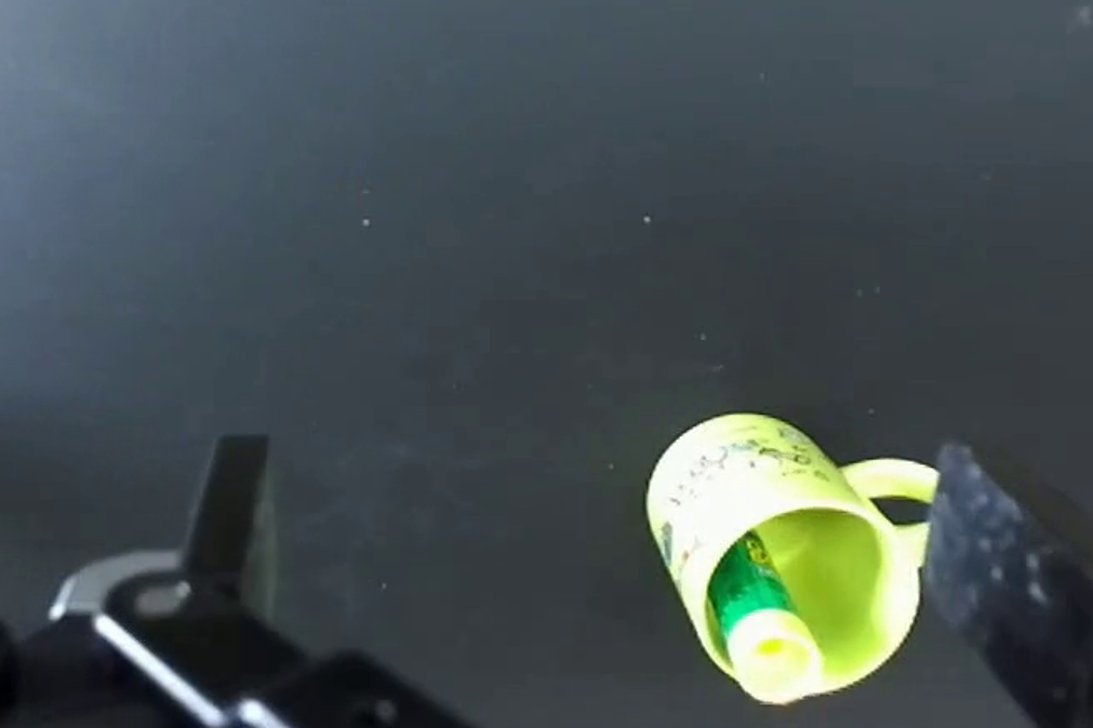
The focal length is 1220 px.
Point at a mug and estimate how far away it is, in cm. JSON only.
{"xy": [747, 478], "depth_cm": 49.3}
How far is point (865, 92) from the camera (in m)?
0.512
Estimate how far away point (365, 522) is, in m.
0.569
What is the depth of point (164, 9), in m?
0.501
